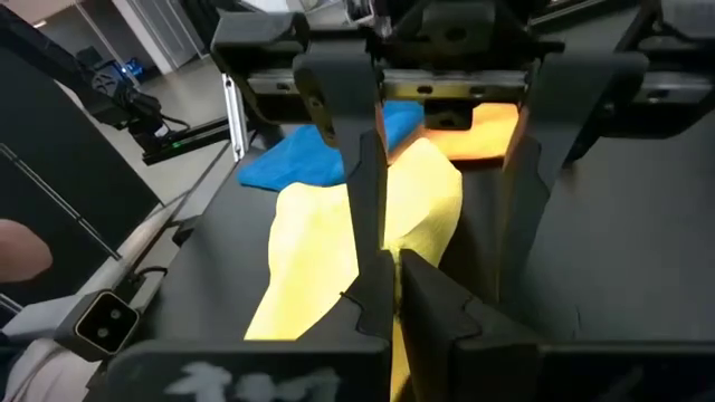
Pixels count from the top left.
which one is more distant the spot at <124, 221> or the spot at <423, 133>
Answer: spot at <124, 221>
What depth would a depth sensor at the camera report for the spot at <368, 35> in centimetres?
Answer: 13.3
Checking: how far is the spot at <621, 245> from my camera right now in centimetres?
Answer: 22.2
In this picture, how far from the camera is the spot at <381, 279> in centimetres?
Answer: 8.3
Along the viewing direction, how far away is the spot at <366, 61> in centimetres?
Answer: 12.2
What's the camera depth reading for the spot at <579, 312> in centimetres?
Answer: 20.1
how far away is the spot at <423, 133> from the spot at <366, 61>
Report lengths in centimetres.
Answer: 27.8
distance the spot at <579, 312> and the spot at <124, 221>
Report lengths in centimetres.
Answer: 266.4
